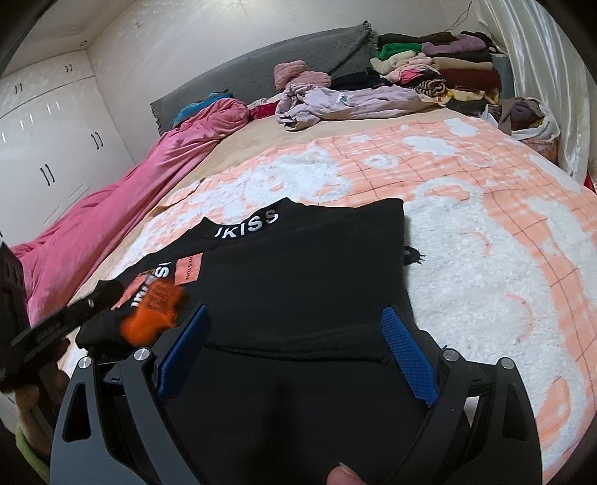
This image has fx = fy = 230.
point (145,144) depth - 81 inches
point (151,250) depth - 15 inches
point (265,100) depth - 58 inches
